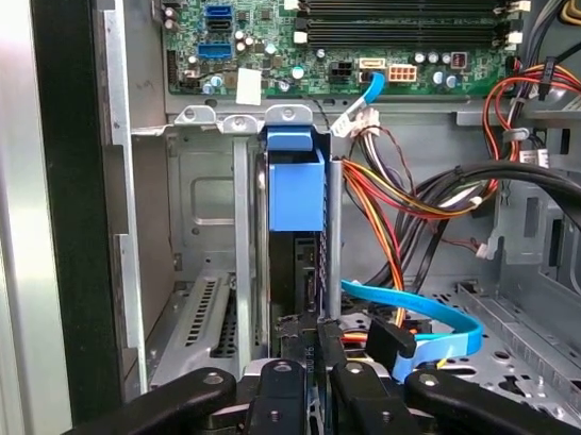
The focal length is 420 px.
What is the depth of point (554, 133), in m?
0.261
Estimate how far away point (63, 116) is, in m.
0.138
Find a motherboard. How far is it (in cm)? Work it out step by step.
Position in the image: (313, 9)
Edges: (163, 12), (521, 12)
Size in the image = 521 - 163 = 358 px
True size ≈ 23.8 cm
Distance = focal length · true size / size in the image = 420 · 23.8 / 358 = 27.9 cm
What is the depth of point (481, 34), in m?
0.287
